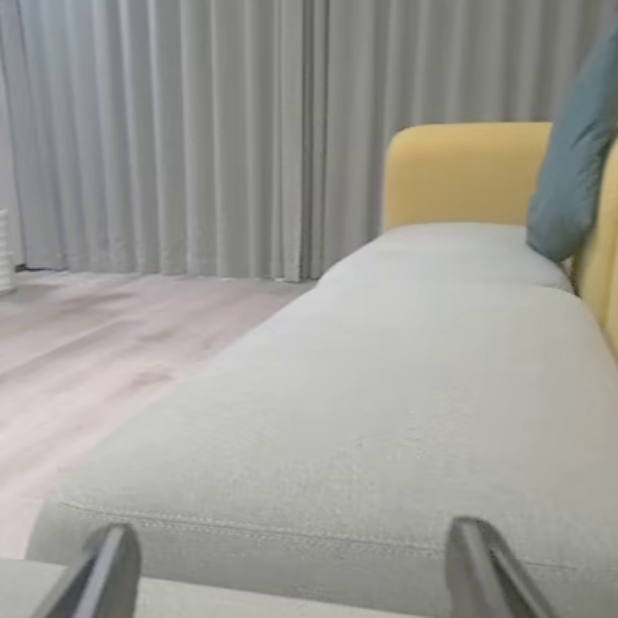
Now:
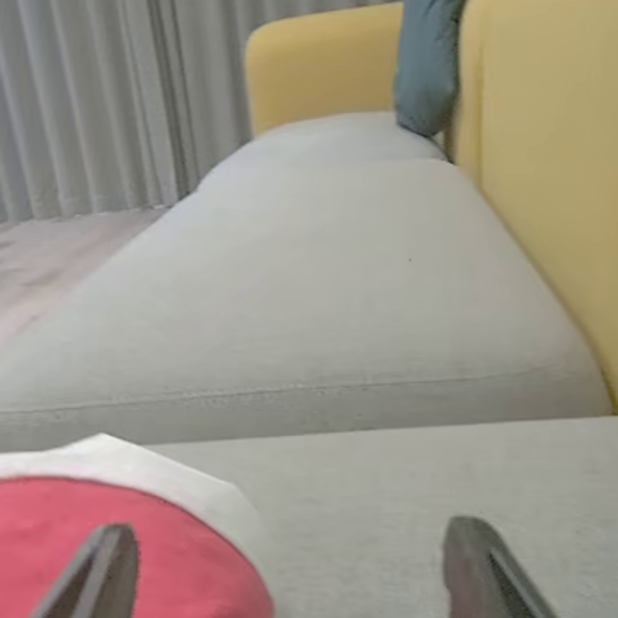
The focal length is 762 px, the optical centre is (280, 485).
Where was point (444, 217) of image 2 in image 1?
[563, 364]
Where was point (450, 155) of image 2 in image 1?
[576, 286]
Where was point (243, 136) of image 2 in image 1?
[372, 229]
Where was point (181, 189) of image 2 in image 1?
[303, 268]
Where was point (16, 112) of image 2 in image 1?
[162, 173]
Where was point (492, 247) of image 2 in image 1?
[610, 410]
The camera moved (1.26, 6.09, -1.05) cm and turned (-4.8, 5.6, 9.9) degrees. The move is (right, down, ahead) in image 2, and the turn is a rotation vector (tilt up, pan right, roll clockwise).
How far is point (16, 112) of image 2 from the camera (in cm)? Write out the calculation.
Match in image 1: (162, 173)
Lens distortion: small
With the camera's turn undone = (162, 173) rotated by (4.8, -5.6, -9.9) degrees = (17, 121)
Parallax in y = 121 − 112 = 9 px, too small to triangulate
Depth ≈ 352.4 cm
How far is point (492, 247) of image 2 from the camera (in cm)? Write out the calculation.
Match in image 1: (610, 410)
Lens distortion: small
With the camera's turn undone = (610, 410) rotated by (4.8, -5.6, -9.9) degrees = (507, 301)
Parallax in y = 301 − 247 = 54 px
Pixels from centre = 301 − 485 = -184 px
Depth = (focal length × move down − pixels from centre × move ahead) ÷ parallax = (762 × 6.09 − (-184) × (-1.05)) ÷ 54 = (4640.58 − 193.2) ÷ 54 = 4447.38 ÷ 54 = 82.4 cm
